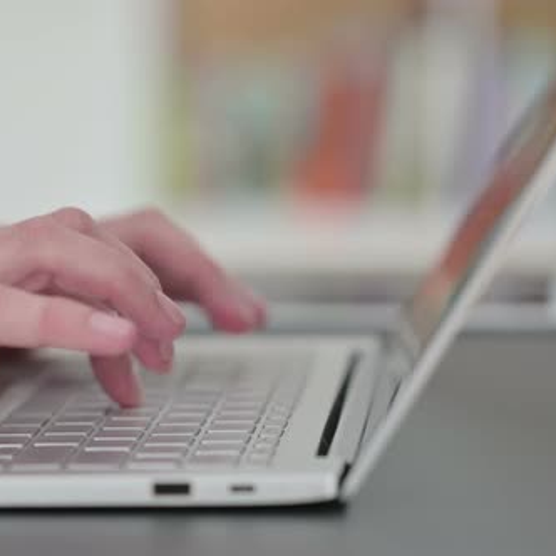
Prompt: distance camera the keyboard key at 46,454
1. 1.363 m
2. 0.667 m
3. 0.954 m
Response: 2

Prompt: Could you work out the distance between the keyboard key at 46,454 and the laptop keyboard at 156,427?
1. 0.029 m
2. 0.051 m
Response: 2

